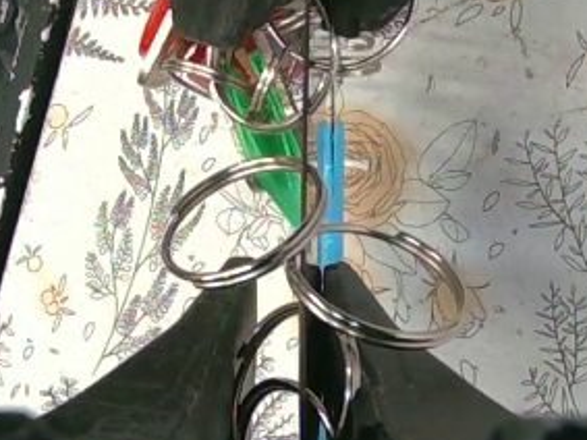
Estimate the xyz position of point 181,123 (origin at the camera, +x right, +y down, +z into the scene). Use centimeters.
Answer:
(-3.8, -3.3, 27.7)

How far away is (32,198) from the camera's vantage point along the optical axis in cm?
28.5

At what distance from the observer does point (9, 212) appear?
0.940 feet

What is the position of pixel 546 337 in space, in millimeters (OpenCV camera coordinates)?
(79, 36, 256)

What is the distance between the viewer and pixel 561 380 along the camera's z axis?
0.836ft

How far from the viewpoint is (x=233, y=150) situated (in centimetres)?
27.4

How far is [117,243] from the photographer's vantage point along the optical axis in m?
0.28

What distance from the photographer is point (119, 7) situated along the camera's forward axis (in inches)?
11.11

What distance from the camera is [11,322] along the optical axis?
0.28 m

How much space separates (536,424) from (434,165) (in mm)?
232

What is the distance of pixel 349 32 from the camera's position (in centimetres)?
10.8

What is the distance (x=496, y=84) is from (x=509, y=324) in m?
0.08

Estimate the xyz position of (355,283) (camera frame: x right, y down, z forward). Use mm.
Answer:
(10, 10, 133)

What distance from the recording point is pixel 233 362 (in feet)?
0.34

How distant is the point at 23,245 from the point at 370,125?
0.419 ft

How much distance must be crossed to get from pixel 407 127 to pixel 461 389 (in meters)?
0.18
